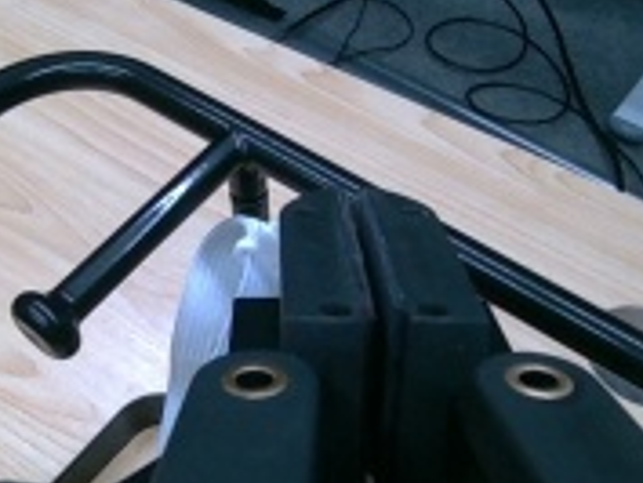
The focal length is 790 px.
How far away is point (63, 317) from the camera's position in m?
0.12

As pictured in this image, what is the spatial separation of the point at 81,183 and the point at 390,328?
1.101 feet

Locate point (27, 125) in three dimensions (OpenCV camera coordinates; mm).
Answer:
(-157, -62, 414)

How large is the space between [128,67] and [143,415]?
170mm

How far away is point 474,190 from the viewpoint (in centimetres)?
39.6

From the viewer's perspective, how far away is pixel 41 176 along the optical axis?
0.39m

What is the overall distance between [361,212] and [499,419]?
44mm

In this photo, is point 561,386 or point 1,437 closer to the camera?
point 561,386

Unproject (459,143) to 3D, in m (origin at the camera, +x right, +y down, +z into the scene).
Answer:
(0.072, -0.052, 0.418)

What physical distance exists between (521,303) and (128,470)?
0.674ft

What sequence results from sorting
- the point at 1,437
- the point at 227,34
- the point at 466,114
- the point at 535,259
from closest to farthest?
the point at 1,437 < the point at 535,259 < the point at 227,34 < the point at 466,114

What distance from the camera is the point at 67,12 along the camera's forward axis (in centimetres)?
47.7

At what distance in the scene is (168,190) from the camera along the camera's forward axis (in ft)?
0.44

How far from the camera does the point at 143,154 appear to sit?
40.3 centimetres

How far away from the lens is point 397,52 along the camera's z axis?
1500 mm

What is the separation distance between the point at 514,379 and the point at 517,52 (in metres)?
1.52

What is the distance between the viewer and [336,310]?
0.08 meters

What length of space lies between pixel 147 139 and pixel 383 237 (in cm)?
33.4

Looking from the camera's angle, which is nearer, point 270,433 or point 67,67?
point 270,433

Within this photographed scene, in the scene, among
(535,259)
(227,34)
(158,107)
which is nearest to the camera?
(158,107)

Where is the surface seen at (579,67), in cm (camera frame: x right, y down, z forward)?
(47.9, -32.6, 148.9)

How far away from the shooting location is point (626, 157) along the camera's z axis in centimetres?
134.3

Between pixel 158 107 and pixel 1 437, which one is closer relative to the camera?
pixel 158 107
